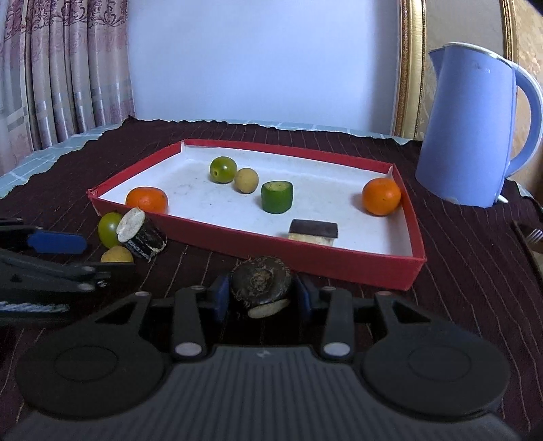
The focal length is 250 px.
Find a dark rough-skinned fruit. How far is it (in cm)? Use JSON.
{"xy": [260, 283], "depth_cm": 12.7}
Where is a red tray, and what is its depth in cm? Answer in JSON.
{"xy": [339, 267], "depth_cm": 16.9}
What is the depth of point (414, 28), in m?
0.46
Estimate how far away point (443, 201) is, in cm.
27.3
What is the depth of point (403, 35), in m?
0.49
